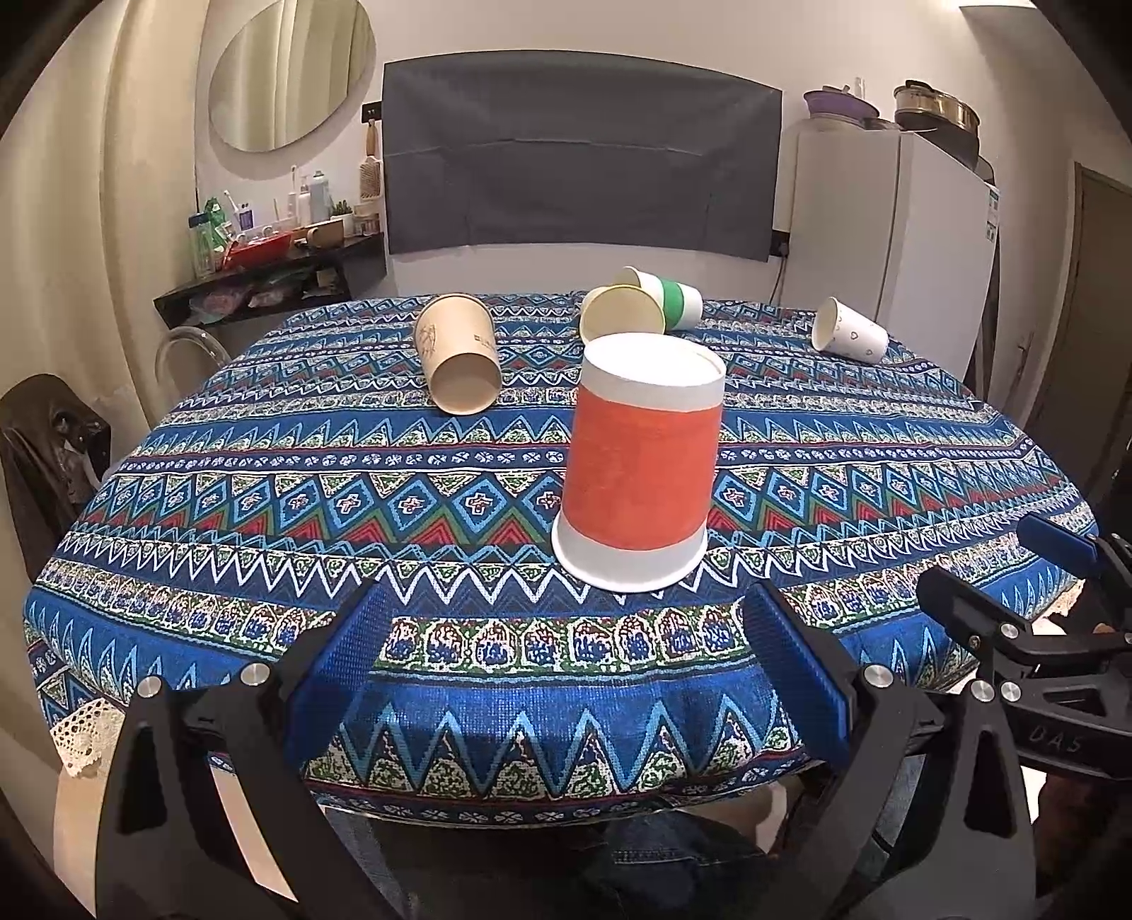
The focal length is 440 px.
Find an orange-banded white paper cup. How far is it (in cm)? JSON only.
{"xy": [630, 525], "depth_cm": 16.3}
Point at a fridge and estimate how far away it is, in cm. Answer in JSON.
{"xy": [893, 228], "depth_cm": 69.2}
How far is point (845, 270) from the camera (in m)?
0.914
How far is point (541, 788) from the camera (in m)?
0.114
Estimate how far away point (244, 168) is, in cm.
82.0
